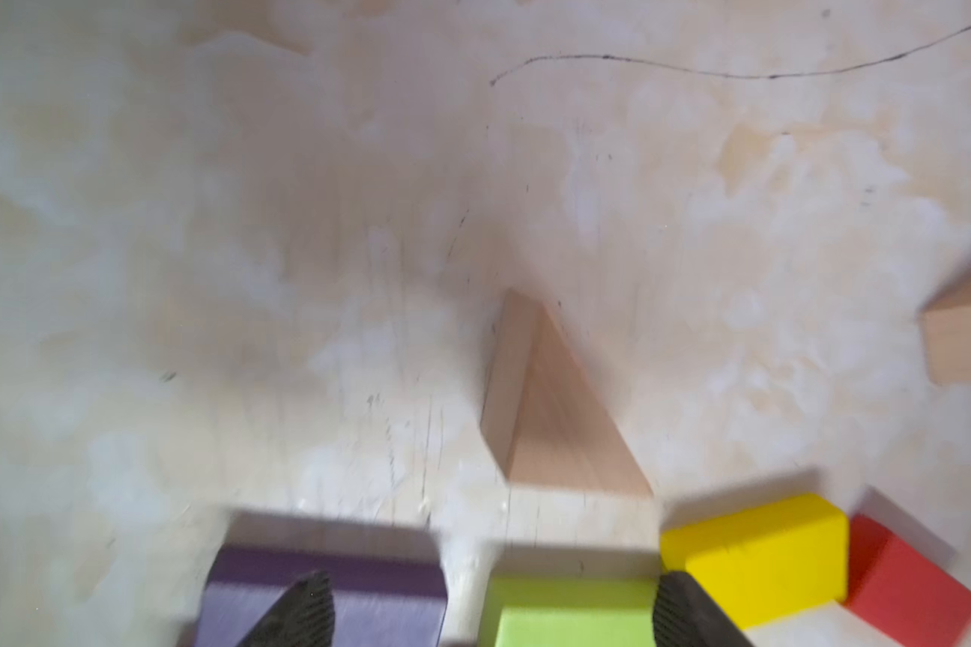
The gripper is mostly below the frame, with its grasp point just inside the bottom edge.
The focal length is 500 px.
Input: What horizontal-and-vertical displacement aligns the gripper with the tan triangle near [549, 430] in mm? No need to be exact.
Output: Right by 15 mm, up by 13 mm.
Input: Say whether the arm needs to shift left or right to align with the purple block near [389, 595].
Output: Left.
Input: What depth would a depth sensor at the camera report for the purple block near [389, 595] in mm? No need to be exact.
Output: 130 mm.
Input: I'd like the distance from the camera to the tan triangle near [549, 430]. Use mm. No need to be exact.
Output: 118 mm.
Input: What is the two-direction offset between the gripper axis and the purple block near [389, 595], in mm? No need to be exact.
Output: Left by 25 mm, down by 30 mm.
